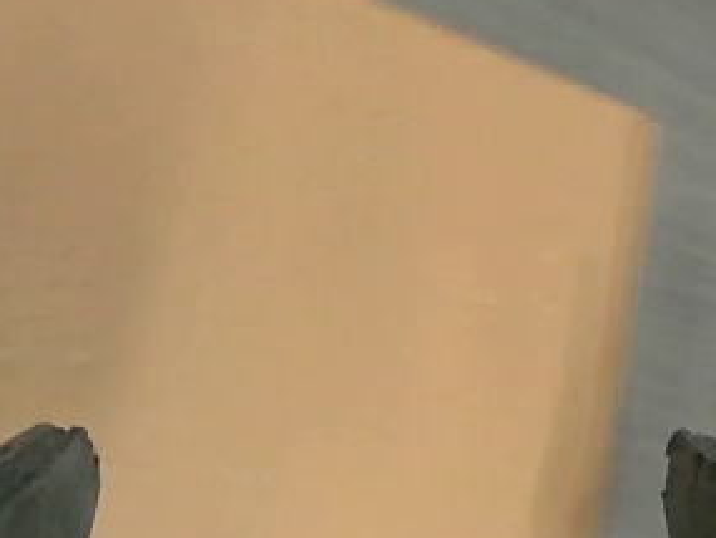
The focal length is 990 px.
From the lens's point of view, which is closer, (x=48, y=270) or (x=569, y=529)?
(x=48, y=270)

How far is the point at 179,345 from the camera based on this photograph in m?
0.275

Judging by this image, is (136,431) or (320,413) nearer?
(136,431)

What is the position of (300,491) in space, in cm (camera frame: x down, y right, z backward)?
(6.7, -1.7, -29.7)

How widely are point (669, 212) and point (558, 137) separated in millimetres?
165

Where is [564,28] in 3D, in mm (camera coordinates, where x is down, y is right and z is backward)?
(-108, 94, -452)

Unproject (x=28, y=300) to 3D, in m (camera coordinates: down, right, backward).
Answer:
(0.008, -0.083, -0.252)

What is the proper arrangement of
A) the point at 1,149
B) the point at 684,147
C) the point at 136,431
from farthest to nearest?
1. the point at 684,147
2. the point at 136,431
3. the point at 1,149

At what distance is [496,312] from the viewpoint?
0.345m

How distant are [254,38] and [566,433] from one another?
187mm

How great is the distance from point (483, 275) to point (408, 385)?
49 millimetres

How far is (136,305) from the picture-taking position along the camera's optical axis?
0.268 meters

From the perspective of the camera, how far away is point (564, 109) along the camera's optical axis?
0.362m

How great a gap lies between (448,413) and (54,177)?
0.150 metres

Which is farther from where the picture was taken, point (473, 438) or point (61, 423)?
point (473, 438)

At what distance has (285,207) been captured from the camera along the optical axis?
0.962ft

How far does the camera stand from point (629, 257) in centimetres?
38.9

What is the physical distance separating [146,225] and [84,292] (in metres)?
0.025

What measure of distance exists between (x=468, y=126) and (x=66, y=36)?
0.447 ft

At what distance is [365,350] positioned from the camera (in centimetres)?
31.1

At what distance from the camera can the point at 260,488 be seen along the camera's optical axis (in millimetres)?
289

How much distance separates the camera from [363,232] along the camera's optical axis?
0.310m

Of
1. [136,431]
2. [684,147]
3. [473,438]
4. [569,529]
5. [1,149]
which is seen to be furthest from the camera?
[684,147]
